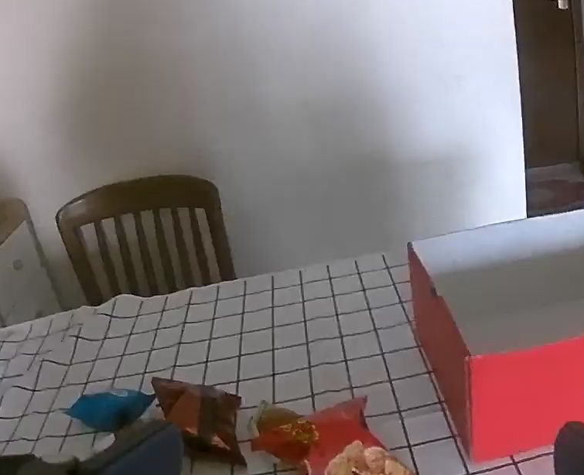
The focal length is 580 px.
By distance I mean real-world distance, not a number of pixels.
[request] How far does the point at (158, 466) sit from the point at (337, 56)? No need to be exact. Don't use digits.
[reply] One hundred twenty-seven centimetres
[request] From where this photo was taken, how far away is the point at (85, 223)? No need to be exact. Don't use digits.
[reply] One hundred thirty-five centimetres
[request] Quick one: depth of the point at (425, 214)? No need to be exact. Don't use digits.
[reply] One hundred forty-five centimetres
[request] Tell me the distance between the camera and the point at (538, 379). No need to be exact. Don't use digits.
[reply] Thirty-seven centimetres
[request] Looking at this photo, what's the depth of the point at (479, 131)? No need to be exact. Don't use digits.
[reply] One hundred thirty-seven centimetres
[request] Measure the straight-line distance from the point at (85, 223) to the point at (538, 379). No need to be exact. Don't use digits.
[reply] One hundred twenty centimetres
